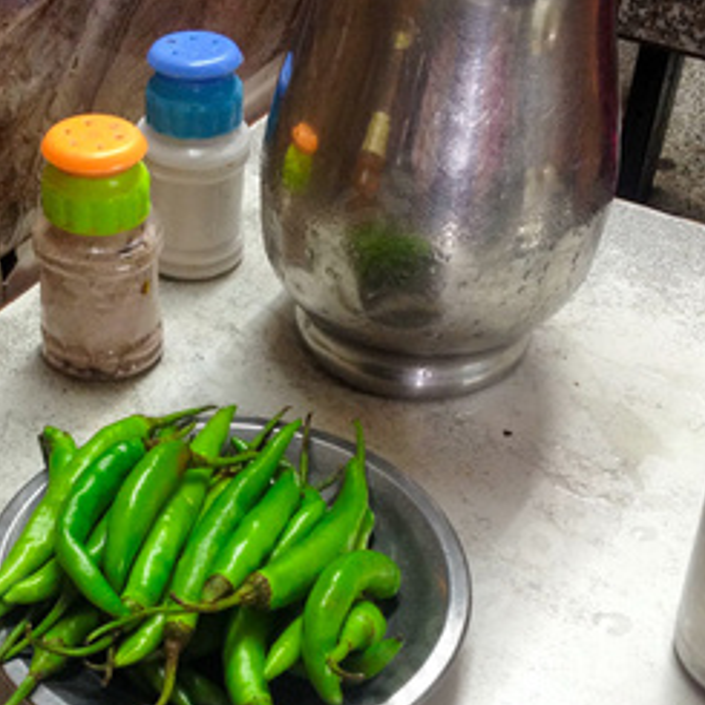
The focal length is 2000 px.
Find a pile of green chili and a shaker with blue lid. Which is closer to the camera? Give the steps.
Pile of green chili: pixel (197, 571), depth ≈ 61.4 cm
Shaker with blue lid: pixel (197, 151), depth ≈ 76.1 cm
Depths: 61.4 < 76.1
Answer: pile of green chili
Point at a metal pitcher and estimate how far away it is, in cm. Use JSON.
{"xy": [453, 76], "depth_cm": 63.8}
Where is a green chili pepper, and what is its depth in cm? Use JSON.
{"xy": [214, 539], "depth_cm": 62.5}
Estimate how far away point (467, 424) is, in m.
0.719
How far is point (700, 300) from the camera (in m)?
0.777
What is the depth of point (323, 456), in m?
0.678
